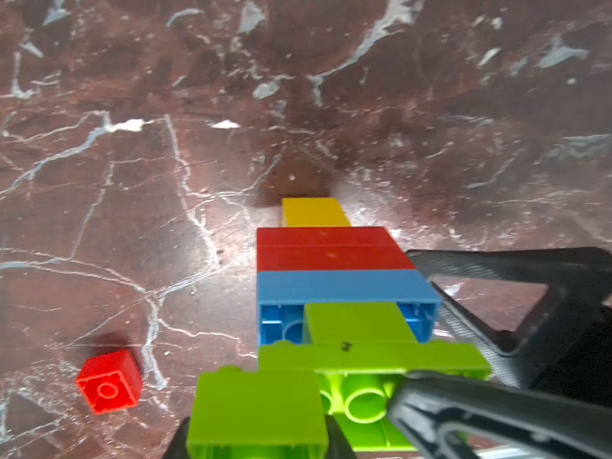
Q: Side offset from my fingertips to the red lego brick at (111, 383)? I need it in cm.
A: Left: 10.0 cm
Q: How much does the wrist need to advance for the fingertips to be even with the red lego brick at (111, 383)? I need it in cm.
A: Roughly 10.6 cm
Q: Figure out the distance from the fingertips to the small lime-green lego brick at (256, 442). I need it in cm.
A: Roughly 1.9 cm
